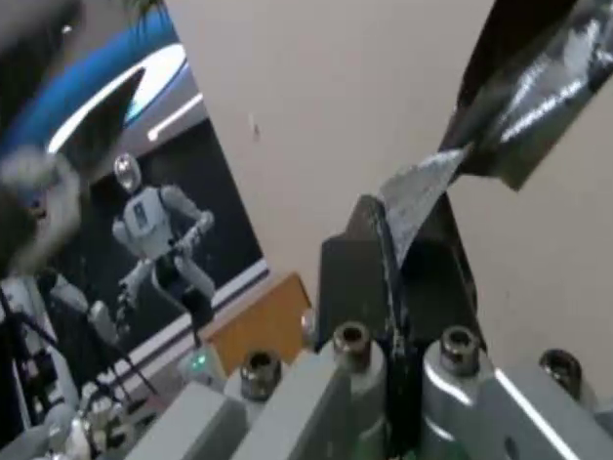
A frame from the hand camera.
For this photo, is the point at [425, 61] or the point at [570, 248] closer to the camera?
The point at [570, 248]

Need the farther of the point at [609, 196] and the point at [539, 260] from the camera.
The point at [539, 260]

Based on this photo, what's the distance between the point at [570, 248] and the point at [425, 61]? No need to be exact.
10 inches

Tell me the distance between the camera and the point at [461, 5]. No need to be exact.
20 inches

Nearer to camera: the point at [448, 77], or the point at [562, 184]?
The point at [562, 184]

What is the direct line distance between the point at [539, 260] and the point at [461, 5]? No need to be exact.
10 inches

